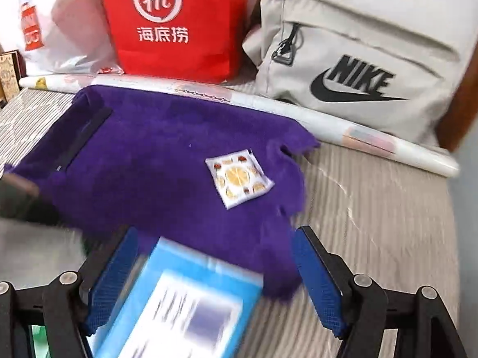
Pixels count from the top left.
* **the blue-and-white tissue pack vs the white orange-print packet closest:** the blue-and-white tissue pack
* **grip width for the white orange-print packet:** 0.060 m
